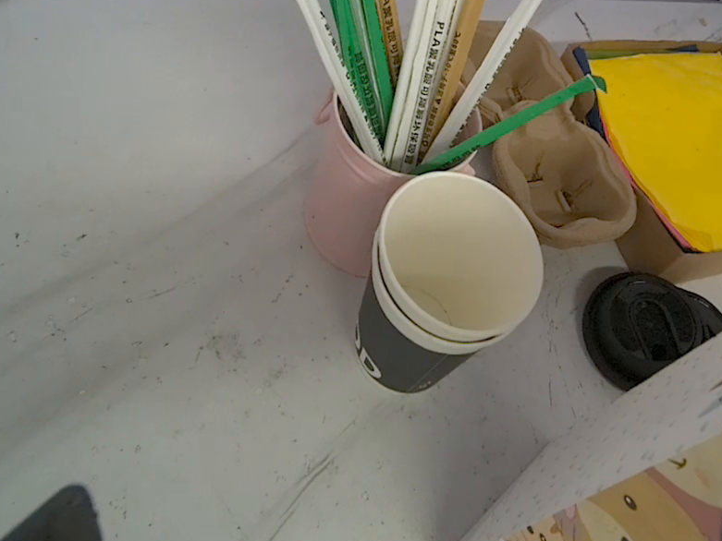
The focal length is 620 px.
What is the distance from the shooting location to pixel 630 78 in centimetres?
54.2

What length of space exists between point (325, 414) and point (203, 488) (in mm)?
75

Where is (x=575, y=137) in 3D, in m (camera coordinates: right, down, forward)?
(0.177, -0.103, 0.487)

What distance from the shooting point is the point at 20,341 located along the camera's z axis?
0.379 m

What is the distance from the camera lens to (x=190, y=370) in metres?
0.392

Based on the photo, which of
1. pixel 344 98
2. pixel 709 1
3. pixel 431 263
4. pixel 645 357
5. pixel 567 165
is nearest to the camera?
pixel 344 98

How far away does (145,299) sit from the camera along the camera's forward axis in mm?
404

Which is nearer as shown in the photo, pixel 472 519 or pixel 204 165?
pixel 472 519

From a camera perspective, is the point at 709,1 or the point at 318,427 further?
the point at 709,1

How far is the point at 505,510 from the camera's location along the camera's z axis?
0.325 m

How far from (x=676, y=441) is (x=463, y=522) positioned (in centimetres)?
22.6

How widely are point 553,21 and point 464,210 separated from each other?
389mm

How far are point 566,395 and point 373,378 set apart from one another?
137 millimetres

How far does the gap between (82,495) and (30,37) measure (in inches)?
18.35

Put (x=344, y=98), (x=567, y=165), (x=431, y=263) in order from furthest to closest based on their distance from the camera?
(x=567, y=165), (x=431, y=263), (x=344, y=98)

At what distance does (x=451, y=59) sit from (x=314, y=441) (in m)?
0.229

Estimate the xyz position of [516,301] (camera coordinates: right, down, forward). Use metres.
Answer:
(0.083, 0.014, 0.327)

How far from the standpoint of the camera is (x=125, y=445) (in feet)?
1.205

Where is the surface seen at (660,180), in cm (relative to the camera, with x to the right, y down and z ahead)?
(24.4, -6.9, 48.0)

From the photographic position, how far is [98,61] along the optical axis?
476mm

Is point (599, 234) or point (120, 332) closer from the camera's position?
point (120, 332)

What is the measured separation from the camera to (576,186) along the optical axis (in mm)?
491

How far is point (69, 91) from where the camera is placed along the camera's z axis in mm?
458
